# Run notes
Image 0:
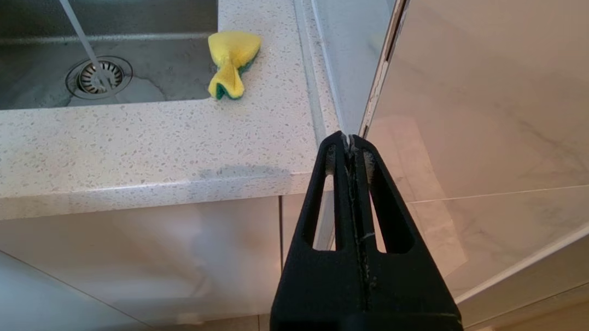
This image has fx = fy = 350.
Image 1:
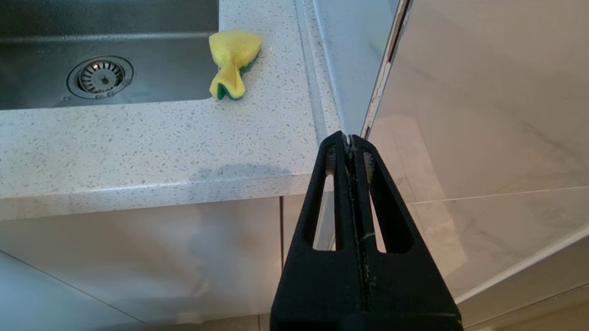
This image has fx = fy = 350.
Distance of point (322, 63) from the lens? 335 mm, roughly.
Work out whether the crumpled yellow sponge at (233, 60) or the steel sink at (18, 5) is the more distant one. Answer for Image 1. The steel sink, I'd say.
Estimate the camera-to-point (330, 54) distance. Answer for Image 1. About 319 mm.
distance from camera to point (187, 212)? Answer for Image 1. About 356 mm from the camera.
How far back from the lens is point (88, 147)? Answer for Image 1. Point (88, 147) sits about 322 mm away.
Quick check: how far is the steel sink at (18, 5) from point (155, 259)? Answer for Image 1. 547 mm
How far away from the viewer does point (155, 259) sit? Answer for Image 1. Point (155, 259) sits about 452 mm away.
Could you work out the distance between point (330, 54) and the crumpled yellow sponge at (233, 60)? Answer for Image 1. Looks like 101 mm.
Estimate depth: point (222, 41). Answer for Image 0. That's 373 mm.
